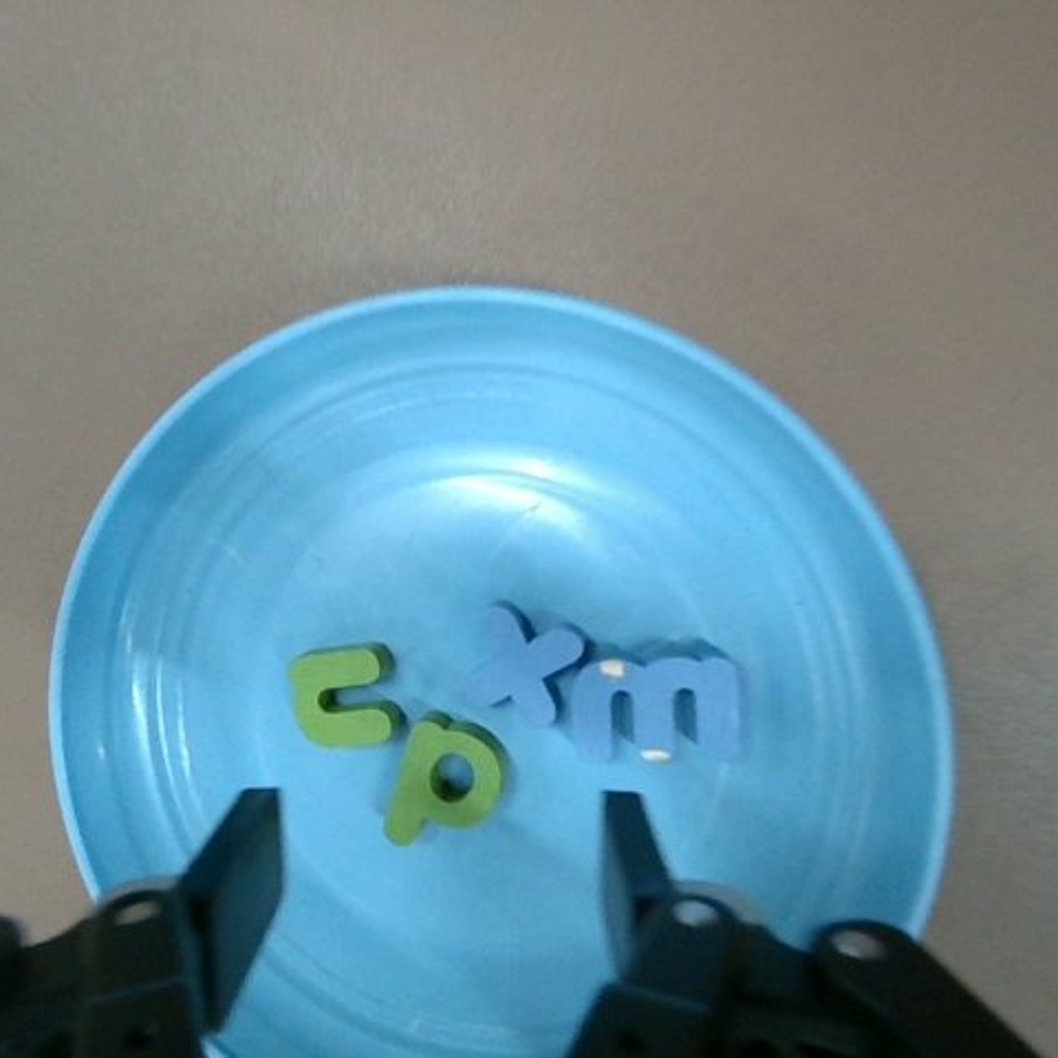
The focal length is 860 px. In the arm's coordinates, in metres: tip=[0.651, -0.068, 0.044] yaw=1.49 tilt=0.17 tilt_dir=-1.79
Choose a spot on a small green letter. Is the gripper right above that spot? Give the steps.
Small green letter: at (424, 799)
Spot straight below the gripper: (474, 793)
Error right in the picture ≈ -0.012 m
Error up in the picture ≈ -0.002 m
Picture right, in the arm's axes = (cos(yaw), sin(yaw)) = (cos(1.49), sin(1.49)) = (0.081, 0.997)
Picture up, in the arm's axes = (-sin(yaw), cos(yaw)) = (-0.997, 0.081)
Move = error right * picture right + error up * picture up = -0.012 * (0.081, 0.997) + (-0.002) * (-0.997, 0.081) = (0.001, -0.012) m
New position = tip + move = (0.651, -0.068) + (0.001, -0.012) = (0.652, -0.080) m
Length of the move = sqrt(0.001^2 + (-0.012)^2) = 0.012 m
Lined up (within 0.02 m)? 0.012 < 0.02, so yes
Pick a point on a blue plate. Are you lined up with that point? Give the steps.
Blue plate: at (419, 457)
Spot straight below the gripper: (474, 793)
Error right in the picture ≈ -0.011 m
Error up in the picture ≈ 0.078 m
Picture right, in the arm's axes = (cos(yaw), sin(yaw)) = (cos(1.49), sin(1.49)) = (0.081, 0.997)
Picture up, in the arm's axes = (-sin(yaw), cos(yaw)) = (-0.997, 0.081)
Move = error right * picture right + error up * picture up = -0.011 * (0.081, 0.997) + 0.078 * (-0.997, 0.081) = (-0.079, -0.005) m
New position = tip + move = (0.651, -0.068) + (-0.079, -0.005) = (0.572, -0.073) m
Length of the move = sqrt((-0.079)^2 + (-0.005)^2) = 0.079 m
Lined up (within 0.02 m)? 0.079 >= 0.02, so no
